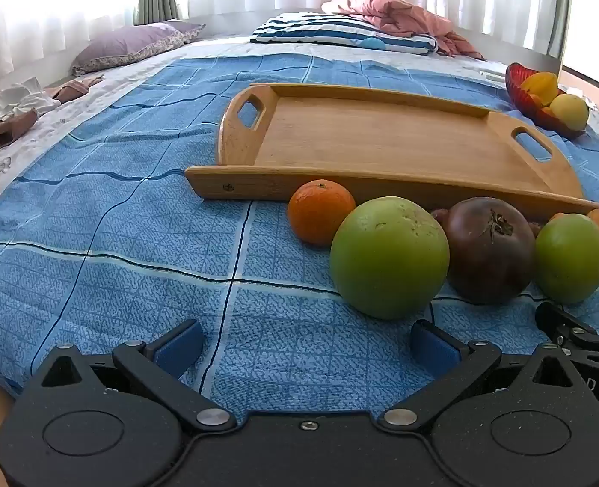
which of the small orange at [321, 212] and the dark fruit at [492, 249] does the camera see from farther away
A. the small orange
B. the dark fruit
A.
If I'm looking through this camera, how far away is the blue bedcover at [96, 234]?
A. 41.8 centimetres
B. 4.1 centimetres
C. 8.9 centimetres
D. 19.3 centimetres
D.
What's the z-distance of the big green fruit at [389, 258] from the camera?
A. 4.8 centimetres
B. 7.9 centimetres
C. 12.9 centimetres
C.
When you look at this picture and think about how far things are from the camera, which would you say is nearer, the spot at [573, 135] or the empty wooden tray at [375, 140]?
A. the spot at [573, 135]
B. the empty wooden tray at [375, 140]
B.
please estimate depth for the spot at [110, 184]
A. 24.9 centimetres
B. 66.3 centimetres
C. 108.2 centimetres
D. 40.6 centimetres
A.
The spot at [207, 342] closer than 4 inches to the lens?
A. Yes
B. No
B.
